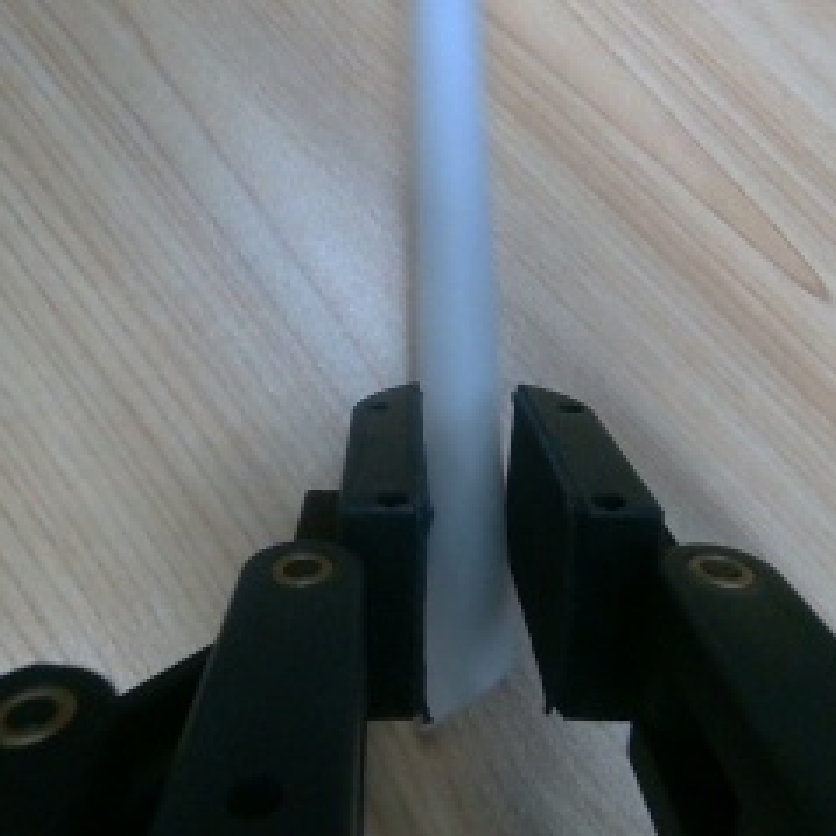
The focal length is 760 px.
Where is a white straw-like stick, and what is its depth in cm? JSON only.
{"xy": [470, 599], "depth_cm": 9.2}
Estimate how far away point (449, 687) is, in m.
0.10
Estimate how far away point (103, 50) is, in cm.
12.8
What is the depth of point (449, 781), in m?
0.10
